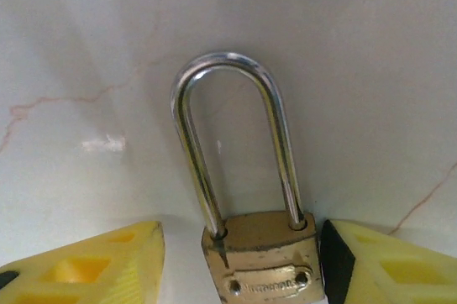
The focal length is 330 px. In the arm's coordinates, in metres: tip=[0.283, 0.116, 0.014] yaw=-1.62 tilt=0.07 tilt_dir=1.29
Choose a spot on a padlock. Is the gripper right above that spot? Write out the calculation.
Padlock: at (260, 254)
Where the gripper would land: (244, 238)
Error right in the image ≈ 0.005 m
Error up in the image ≈ 0.003 m
Image right, in the arm's axes = (cos(yaw), sin(yaw)) = (cos(-1.62), sin(-1.62)) = (-0.049, -0.999)
Image up, in the arm's axes = (-sin(yaw), cos(yaw)) = (0.999, -0.049)
Move = error right × image right + error up × image up = 0.005 × (-0.049, -0.999) + 0.003 × (0.999, -0.049) = (0.003, -0.005) m
Goal = tip + move = (0.283, 0.116) + (0.003, -0.005) = (0.286, 0.111) m
Length of the move = √(0.003² + (-0.005)²) = 0.006 m
Lined up (within 0.02 m)? 0.006 < 0.02, so yes
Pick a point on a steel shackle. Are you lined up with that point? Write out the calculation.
Steel shackle: at (223, 60)
Where the gripper would land: (244, 238)
Error right in the image ≈ -0.005 m
Error up in the image ≈ 0.052 m
Image right, in the arm's axes = (cos(yaw), sin(yaw)) = (cos(-1.62), sin(-1.62)) = (-0.049, -0.999)
Image up, in the arm's axes = (-sin(yaw), cos(yaw)) = (0.999, -0.049)
Move = error right × image right + error up × image up = -0.005 × (-0.049, -0.999) + 0.052 × (0.999, -0.049) = (0.052, 0.002) m
Goal = tip + move = (0.283, 0.116) + (0.052, 0.002) = (0.335, 0.118) m
Length of the move = √(0.052² + 0.002²) = 0.052 m
Lined up (within 0.02 m)? 0.052 ≥ 0.02, so no
